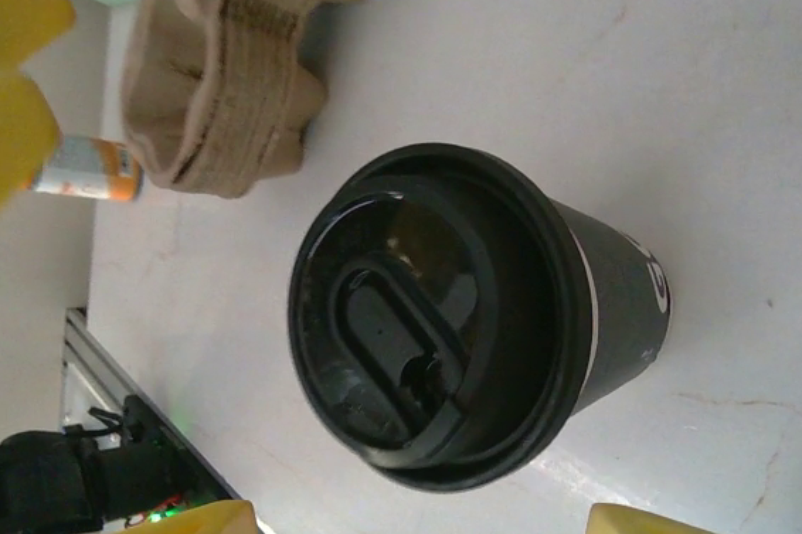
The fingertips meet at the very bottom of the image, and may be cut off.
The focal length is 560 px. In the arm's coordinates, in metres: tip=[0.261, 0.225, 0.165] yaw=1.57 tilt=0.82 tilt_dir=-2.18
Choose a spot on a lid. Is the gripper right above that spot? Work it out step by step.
Lid: pixel (438, 317)
Going straight down, the gripper lands at: (689, 410)
Gap right in the picture ≈ -0.017 m
Gap up in the picture ≈ 0.035 m
Picture right, in the arm's axes = (cos(yaw), sin(yaw)) = (cos(1.57), sin(1.57)) = (0.001, 1.000)
Picture up, in the arm's axes = (-sin(yaw), cos(yaw)) = (-1.000, 0.001)
Move = gap right × picture right + gap up × picture up = -0.017 × (0.001, 1.000) + 0.035 × (-1.000, 0.001) = (-0.035, -0.017) m
New position = tip + move = (0.261, 0.225) + (-0.035, -0.017) = (0.226, 0.208) m
Distance to move = √((-0.035)² + (-0.017)²) = 0.039 m
Lined up (within 0.02 m)? 0.039 ≥ 0.02, so no
